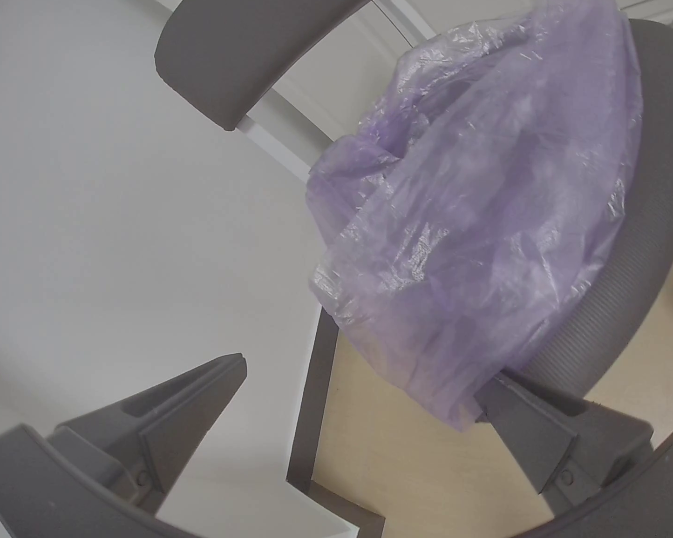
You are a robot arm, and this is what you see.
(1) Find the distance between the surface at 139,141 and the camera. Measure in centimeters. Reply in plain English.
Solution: From the viewpoint of this photo, the surface at 139,141 is 50.6 centimeters away.
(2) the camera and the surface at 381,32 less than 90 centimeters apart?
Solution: yep
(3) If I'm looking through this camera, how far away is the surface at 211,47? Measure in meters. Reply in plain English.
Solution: Seen from the camera, the surface at 211,47 lies at a depth of 0.220 meters.
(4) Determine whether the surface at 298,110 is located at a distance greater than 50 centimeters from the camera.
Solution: yep
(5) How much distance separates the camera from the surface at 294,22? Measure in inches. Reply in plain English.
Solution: Seen from the camera, the surface at 294,22 lies at a depth of 8.9 inches.
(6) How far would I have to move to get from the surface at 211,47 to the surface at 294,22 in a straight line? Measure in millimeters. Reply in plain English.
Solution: The 3D distance between the surface at 211,47 and the surface at 294,22 comes to 119 millimeters.
